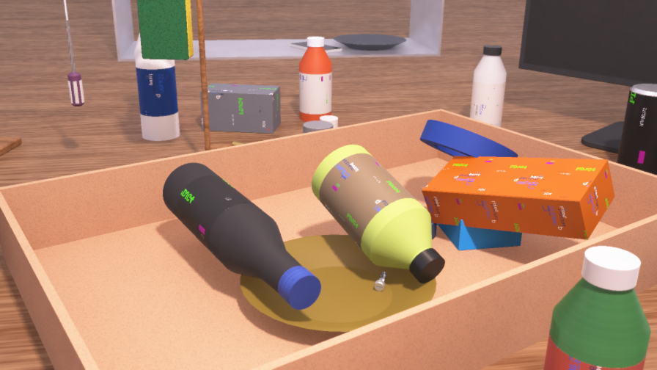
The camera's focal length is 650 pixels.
**Depth estimate for the box @ (243, 108), please.**
1.082 m

**Looking at this photo, what's the depth of point (578, 269)?**
0.540 m

**What's the distance to point (294, 200) from the camera position?**
0.814 m

**What's the range from the camera to the bottle @ (377, 212)?**
0.586 m

**Tell me the distance between the bottle @ (377, 212) and the plate @ (339, 287).**
0.080 m

**which one is more distant the plate @ (339, 287) or point (501, 93)**
point (501, 93)

**Is point (637, 173) farther from the camera than point (311, 126), or is it the other way around?**
point (311, 126)

**what is distance between the box @ (243, 108) and point (75, 333)**
0.705 m

